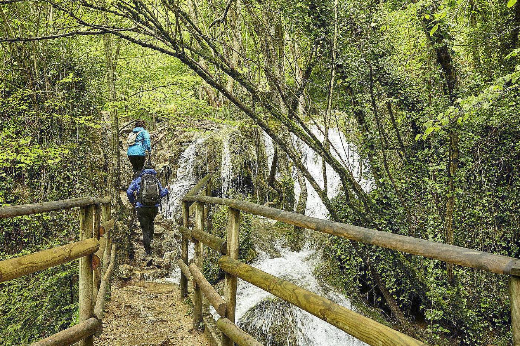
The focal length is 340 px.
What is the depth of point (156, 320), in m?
4.406
